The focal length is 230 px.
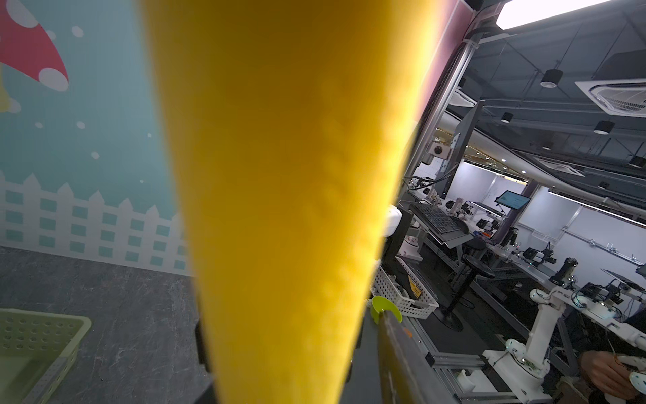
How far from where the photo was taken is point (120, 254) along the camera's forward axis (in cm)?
62.1

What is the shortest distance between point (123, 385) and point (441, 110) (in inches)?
36.22

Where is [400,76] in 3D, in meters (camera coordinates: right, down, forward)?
(0.015, -0.022, 0.045)

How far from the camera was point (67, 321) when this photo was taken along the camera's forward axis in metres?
0.370

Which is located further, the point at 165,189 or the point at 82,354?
the point at 165,189

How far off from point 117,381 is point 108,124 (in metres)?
0.487

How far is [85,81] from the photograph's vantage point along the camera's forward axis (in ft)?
1.571

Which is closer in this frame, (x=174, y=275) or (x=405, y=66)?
(x=405, y=66)

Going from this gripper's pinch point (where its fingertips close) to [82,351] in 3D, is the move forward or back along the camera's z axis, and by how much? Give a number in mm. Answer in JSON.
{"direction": "forward", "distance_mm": 312}

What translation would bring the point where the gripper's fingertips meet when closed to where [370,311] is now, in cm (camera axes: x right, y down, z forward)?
(15.5, 33.4, 70.3)

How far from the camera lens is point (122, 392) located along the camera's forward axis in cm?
38.2

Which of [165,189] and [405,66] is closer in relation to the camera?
[405,66]

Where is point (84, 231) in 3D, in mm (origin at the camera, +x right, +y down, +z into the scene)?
(-624, 88, 579)

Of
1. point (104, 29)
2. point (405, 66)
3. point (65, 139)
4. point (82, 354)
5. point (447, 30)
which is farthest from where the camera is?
point (447, 30)

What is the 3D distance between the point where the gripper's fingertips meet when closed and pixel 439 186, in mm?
587

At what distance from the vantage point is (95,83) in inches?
19.07

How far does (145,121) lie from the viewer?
0.528m

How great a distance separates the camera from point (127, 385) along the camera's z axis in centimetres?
39.1

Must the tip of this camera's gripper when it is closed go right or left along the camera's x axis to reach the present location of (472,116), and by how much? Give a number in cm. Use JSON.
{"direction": "right", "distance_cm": 35.0}

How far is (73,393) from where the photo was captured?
359 millimetres

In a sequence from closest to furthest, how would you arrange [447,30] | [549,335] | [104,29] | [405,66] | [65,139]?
[405,66] < [104,29] < [65,139] < [447,30] < [549,335]

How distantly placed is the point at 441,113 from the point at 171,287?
0.879 metres

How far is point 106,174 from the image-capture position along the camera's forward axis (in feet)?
1.794

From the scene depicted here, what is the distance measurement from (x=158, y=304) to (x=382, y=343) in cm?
64.9

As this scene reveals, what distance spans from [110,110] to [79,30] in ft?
0.462

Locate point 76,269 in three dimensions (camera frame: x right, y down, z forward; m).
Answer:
(-0.586, 0.164, 0.527)

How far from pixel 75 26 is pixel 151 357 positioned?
629mm
